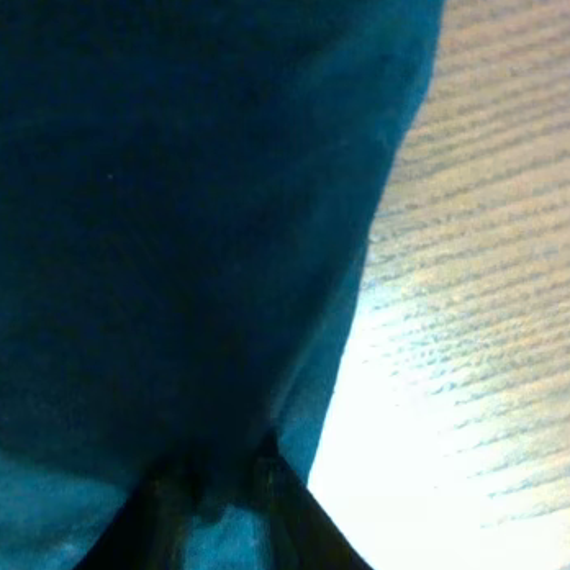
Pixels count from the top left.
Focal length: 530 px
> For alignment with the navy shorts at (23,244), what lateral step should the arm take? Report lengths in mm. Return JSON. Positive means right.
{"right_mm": -37}
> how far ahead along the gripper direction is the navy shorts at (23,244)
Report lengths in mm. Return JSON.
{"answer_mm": 26}
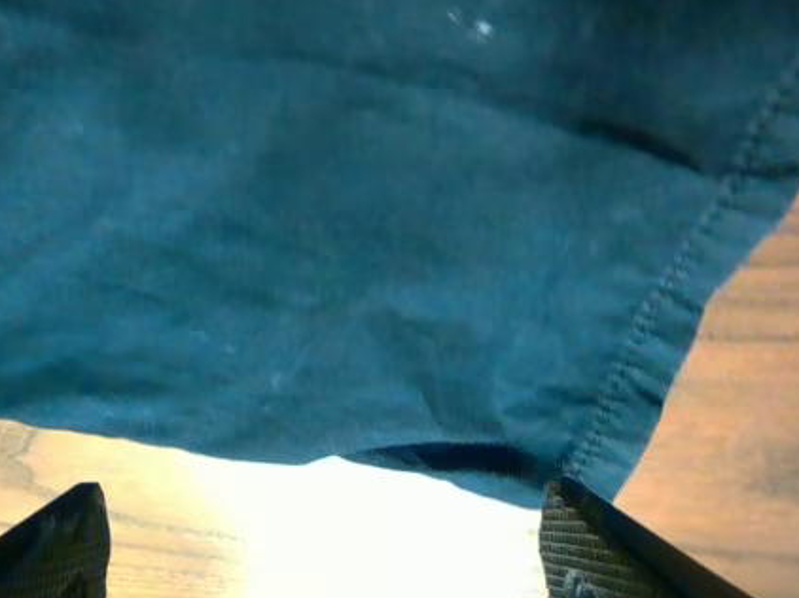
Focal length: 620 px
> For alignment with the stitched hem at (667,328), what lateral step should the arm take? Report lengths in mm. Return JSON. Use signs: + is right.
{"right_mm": 77}
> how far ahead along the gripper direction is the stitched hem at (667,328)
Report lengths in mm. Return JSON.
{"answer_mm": 51}
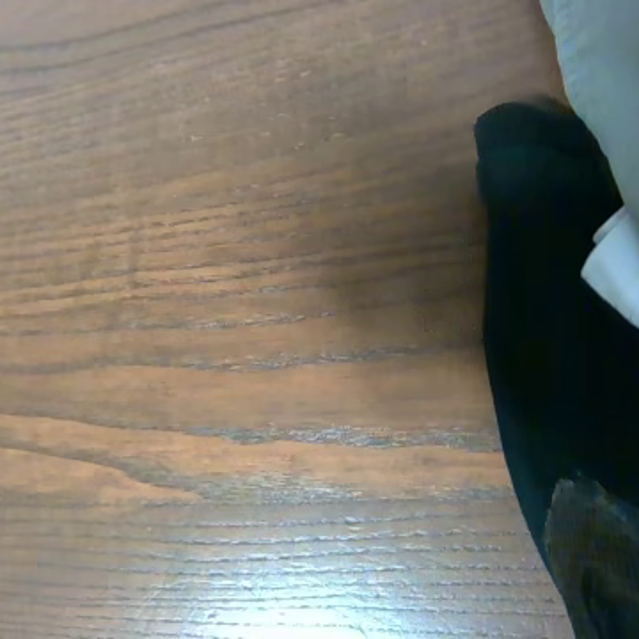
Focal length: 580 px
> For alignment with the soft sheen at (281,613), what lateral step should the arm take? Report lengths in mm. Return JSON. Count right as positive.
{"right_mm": 7}
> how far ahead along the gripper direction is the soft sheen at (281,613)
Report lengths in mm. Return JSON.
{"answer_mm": 62}
